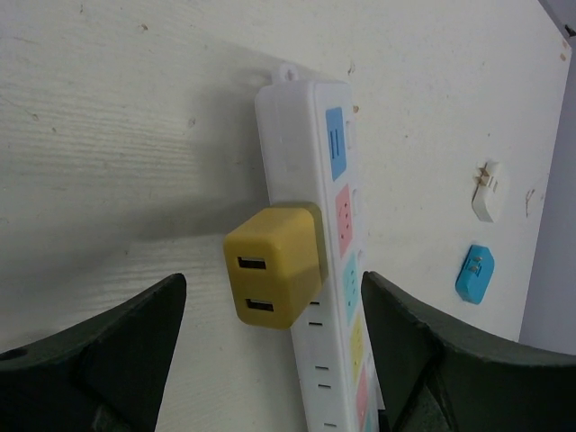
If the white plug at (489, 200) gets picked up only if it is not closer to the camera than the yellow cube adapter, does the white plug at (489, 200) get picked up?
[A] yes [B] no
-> [A]
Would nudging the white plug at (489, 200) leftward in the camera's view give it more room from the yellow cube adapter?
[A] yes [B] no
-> [B]
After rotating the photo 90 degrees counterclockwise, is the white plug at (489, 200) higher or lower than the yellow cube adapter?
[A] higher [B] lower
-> [A]
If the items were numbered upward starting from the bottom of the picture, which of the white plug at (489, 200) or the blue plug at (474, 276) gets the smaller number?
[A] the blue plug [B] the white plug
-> [A]
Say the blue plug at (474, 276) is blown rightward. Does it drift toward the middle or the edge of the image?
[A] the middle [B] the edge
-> [B]
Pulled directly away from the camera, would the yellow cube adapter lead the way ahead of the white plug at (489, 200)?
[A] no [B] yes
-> [A]
